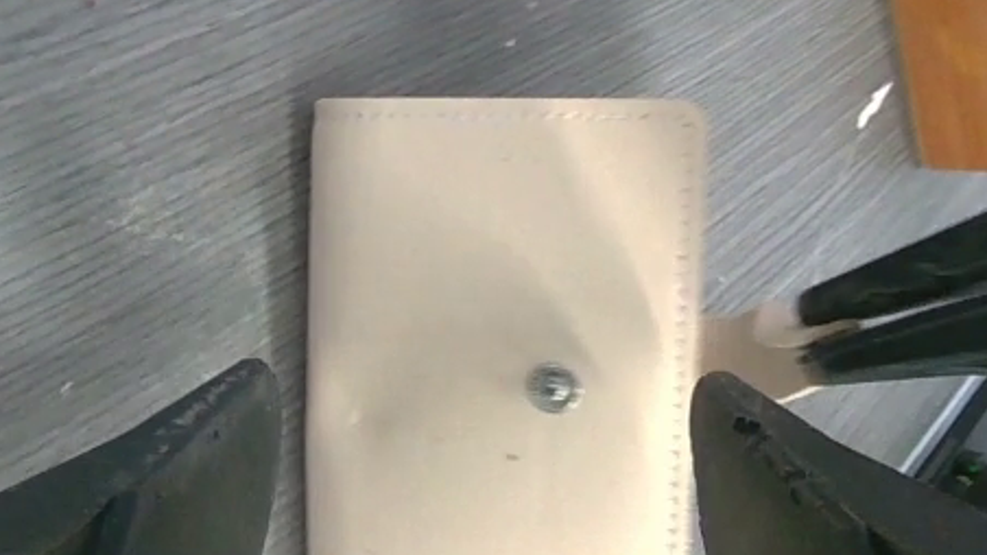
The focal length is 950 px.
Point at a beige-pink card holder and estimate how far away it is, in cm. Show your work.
Location: (514, 335)
Edge pixels: (310, 376), (809, 386)
Span in the image = √((809 − 310)² + (386 − 376)²) = 499 px
True span ≈ 9.2 cm
Depth = focal length × true span / span in the image = 950 × 9.2 / 499 = 17.5 cm
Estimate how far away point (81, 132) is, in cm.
15.5
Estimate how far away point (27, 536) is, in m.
0.079
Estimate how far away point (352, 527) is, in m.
0.183
